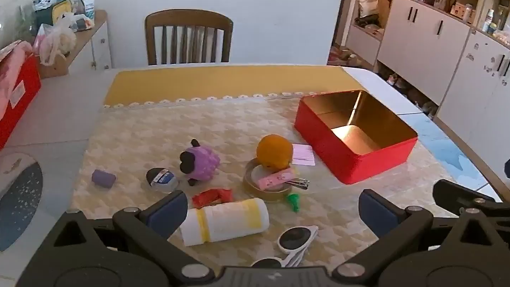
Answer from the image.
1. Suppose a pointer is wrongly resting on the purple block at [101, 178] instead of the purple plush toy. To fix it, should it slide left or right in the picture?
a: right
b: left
a
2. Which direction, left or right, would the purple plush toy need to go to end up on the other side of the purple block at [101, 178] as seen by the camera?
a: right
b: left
b
